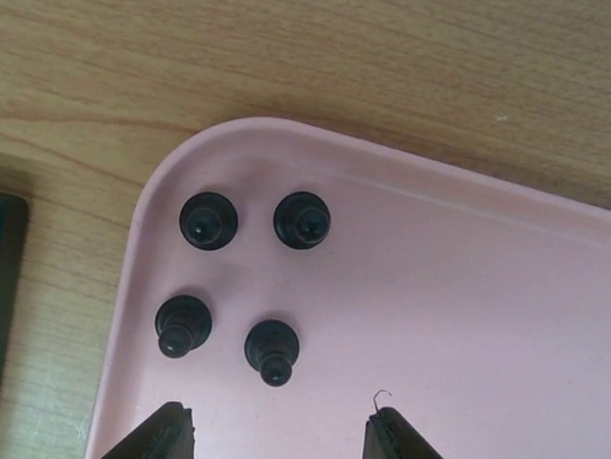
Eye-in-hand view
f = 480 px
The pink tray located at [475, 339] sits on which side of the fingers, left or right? right
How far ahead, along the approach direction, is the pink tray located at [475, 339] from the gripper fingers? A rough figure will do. 5 centimeters
